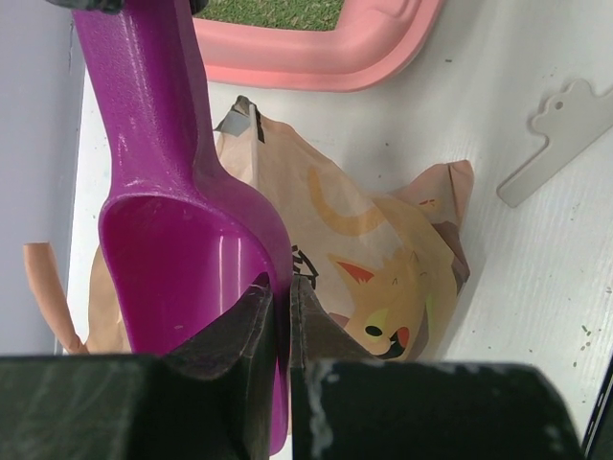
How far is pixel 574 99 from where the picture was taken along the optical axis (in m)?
0.31

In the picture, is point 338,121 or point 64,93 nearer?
point 338,121

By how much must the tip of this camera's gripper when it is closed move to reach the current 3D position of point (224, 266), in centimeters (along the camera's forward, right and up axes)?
(0.5, -2.4, 0.4)

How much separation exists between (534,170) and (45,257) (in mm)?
342

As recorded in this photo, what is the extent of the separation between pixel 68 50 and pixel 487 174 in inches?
24.73

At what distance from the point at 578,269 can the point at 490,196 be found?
8.6 cm

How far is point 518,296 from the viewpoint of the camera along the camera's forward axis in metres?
0.35

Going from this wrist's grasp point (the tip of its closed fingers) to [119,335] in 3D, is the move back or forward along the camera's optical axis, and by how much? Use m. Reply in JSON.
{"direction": "forward", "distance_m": 0.082}

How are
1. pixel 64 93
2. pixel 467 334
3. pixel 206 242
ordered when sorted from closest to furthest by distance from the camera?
pixel 206 242, pixel 467 334, pixel 64 93

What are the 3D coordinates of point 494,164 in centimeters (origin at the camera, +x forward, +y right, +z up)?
(34.9, 15.7, 5.5)

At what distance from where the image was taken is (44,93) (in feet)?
2.01

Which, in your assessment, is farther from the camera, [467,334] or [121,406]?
[467,334]

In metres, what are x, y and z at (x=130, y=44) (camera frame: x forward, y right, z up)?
(0.090, -0.039, 0.041)

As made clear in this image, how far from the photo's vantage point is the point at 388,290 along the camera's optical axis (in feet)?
0.89

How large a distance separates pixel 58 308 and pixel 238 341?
0.17 metres

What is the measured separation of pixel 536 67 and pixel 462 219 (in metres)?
0.13

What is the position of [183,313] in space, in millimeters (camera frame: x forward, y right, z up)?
(156, -47, -32)

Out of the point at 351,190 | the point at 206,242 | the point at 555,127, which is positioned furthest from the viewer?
the point at 555,127

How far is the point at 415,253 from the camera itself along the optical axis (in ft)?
0.95

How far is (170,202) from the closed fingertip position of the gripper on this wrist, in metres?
0.05

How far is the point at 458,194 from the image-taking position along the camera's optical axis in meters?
0.36

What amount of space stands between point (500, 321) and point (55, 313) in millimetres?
330

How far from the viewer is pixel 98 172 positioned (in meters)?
0.61

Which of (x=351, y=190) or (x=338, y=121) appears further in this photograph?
(x=338, y=121)

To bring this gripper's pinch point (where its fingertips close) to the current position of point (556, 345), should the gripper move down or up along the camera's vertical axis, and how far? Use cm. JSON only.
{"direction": "down", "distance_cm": 7.5}

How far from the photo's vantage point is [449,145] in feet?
1.20

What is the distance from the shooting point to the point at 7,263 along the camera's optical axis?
24.63 inches
